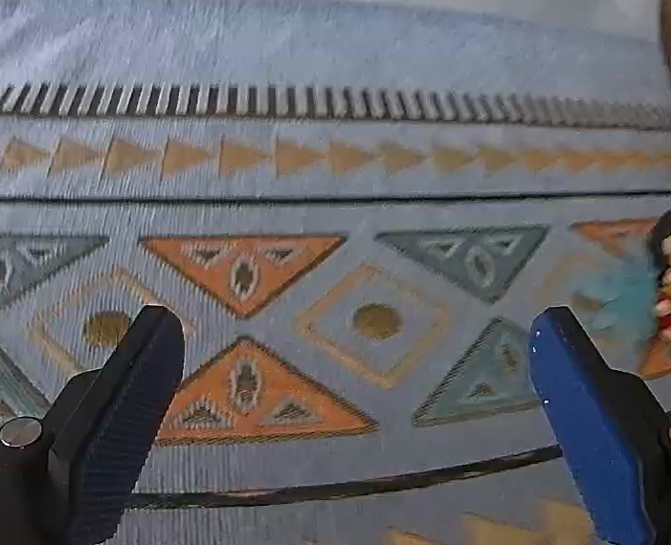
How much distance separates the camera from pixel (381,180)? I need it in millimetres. 274 millimeters
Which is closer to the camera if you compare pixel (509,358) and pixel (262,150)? Pixel (509,358)
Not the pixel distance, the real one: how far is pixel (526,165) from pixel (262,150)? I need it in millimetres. 138 millimeters
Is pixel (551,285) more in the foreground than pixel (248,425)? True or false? False
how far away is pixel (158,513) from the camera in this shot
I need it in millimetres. 165 millimeters
